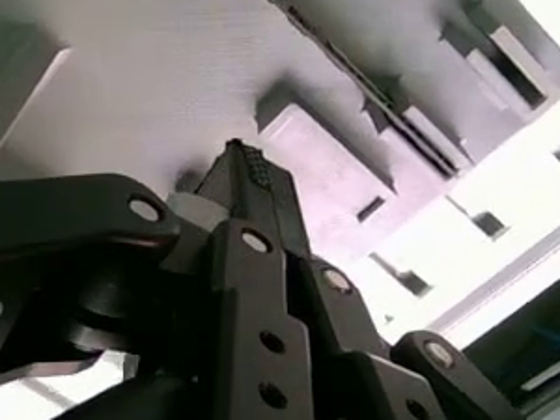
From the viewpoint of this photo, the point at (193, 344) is 10.3 centimetres away.
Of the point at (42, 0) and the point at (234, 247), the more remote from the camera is the point at (42, 0).
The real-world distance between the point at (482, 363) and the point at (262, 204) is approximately 131.7 centimetres.
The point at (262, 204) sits 14.6 centimetres from the camera.
